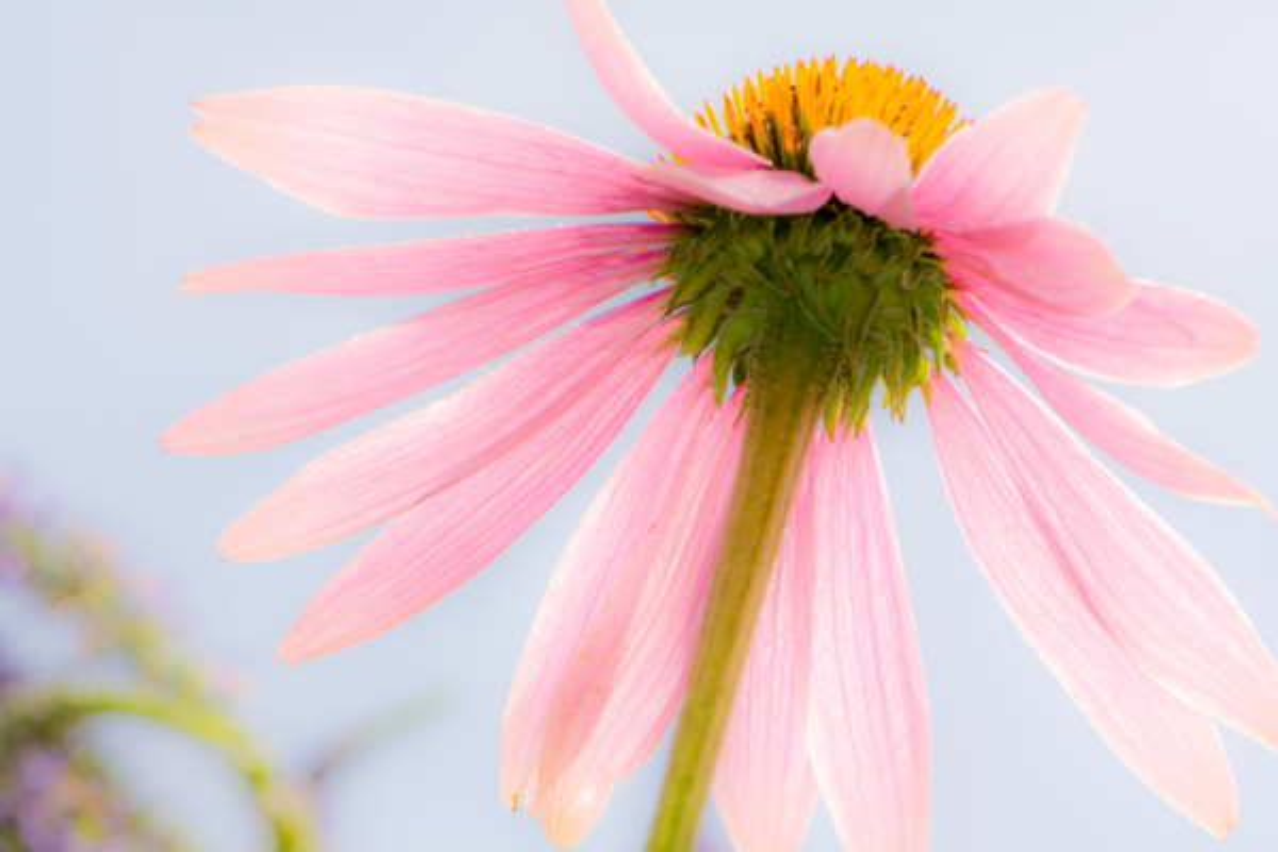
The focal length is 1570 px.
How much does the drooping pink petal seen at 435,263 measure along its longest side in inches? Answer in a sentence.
I make the drooping pink petal seen at 435,263 about 1.7 inches.

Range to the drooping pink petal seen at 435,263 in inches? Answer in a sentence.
I'd say 5.3 inches.

